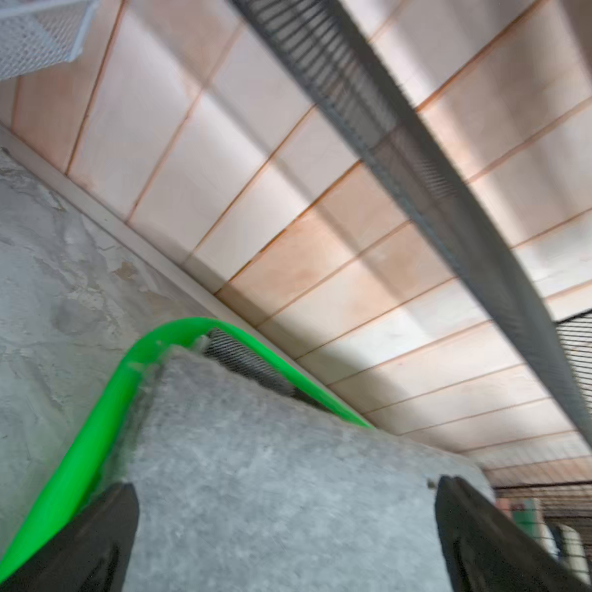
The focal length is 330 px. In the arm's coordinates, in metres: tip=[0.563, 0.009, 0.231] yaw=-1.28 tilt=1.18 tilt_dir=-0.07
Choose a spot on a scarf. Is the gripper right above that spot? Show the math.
Scarf: at (272, 462)
Spot straight below the gripper: (155, 508)
Offset right in the image ≈ 0.058 m
Offset up in the image ≈ 0.023 m
Image right, in the arm's axes = (cos(yaw), sin(yaw)) = (cos(-1.28), sin(-1.28)) = (0.287, -0.958)
Image up, in the arm's axes = (-sin(yaw), cos(yaw)) = (0.958, 0.287)
Move = offset right · image right + offset up · image up = 0.058 · (0.287, -0.958) + 0.023 · (0.958, 0.287) = (0.039, -0.049) m
Target = tip + move = (0.563, 0.009) + (0.039, -0.049) = (0.602, -0.040) m
Length of the move = √(0.039² + (-0.049)²) = 0.063 m
Lined up (within 0.02 m)? 0.063 ≥ 0.02, so no
